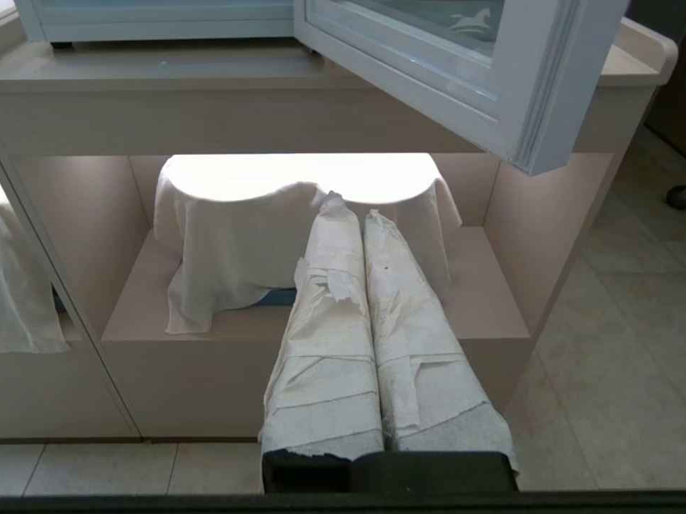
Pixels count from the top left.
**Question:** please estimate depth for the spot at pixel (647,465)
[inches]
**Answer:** 45.8 inches

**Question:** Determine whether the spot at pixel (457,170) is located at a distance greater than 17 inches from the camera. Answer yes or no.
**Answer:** yes

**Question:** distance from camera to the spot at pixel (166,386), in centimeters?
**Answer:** 95.7 centimeters

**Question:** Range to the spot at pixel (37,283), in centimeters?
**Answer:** 84.2 centimeters

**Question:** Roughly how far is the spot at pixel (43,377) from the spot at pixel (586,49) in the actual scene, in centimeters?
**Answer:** 105.9 centimeters

